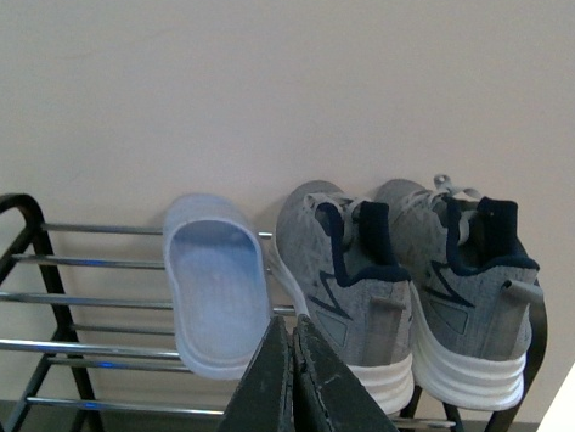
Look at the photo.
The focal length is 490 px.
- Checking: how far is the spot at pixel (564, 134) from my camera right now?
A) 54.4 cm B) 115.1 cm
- A
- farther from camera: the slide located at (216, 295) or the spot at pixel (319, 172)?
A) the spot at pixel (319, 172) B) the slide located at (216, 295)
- A
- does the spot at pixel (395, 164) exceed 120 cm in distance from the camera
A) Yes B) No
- B
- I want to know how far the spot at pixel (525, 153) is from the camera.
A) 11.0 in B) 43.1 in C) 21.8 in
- C
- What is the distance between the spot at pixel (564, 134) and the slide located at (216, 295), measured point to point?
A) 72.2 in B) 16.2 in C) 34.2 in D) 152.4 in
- B
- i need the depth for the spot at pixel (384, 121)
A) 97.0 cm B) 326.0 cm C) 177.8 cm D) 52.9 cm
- D
